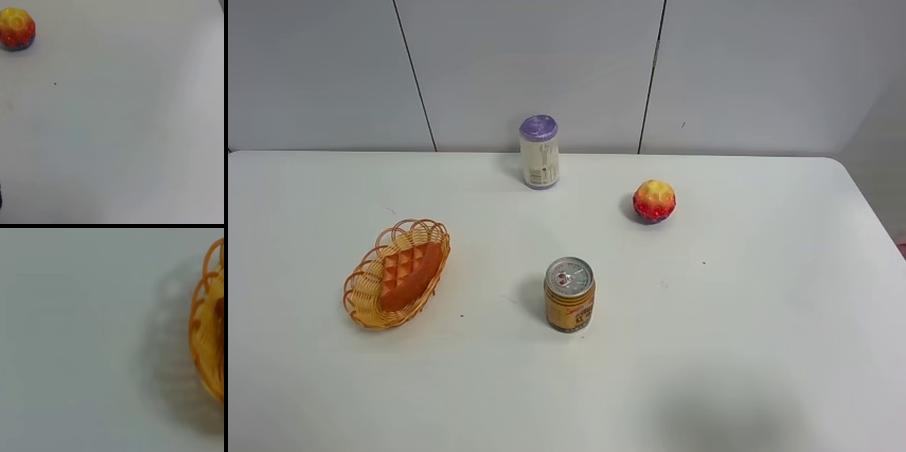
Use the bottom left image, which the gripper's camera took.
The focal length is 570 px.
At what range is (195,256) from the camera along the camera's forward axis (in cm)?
50.3

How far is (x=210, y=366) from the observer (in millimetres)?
395

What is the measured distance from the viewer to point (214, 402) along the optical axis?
40.6 cm

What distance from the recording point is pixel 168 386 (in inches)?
16.34

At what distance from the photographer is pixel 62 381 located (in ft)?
1.376

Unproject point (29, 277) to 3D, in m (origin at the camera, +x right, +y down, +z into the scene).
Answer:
(-0.069, -0.052, 0.489)

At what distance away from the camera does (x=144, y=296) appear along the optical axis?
18.62 inches

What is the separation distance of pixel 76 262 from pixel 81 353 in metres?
0.101

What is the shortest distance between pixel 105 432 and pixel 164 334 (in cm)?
9.8

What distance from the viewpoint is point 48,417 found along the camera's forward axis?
0.399 m

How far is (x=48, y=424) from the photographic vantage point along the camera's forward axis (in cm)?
39.5

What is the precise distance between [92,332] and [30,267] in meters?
0.092

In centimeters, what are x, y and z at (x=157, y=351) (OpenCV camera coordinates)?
(3.5, 0.9, 43.7)

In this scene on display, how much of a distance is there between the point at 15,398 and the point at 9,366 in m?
0.030

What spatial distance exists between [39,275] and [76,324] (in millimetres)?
65

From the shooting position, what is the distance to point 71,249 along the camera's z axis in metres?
0.512

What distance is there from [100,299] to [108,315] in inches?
0.75

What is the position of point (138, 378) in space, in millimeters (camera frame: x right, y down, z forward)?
(19, 28, 420)
